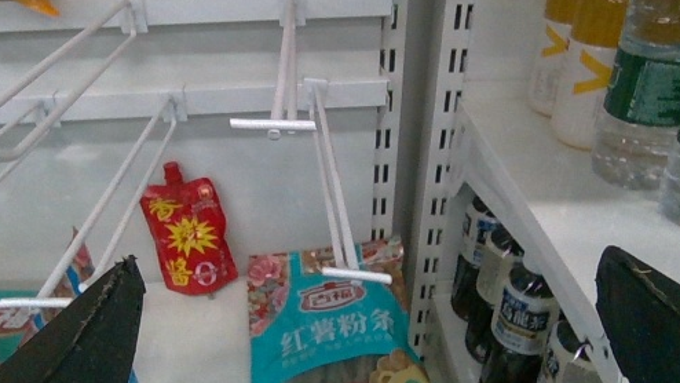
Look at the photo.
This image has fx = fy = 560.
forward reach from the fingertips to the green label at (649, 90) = 30.8 centimeters.
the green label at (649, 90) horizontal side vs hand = Right.
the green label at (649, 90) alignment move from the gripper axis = Right 24.0 centimeters and down 9.8 centimeters.
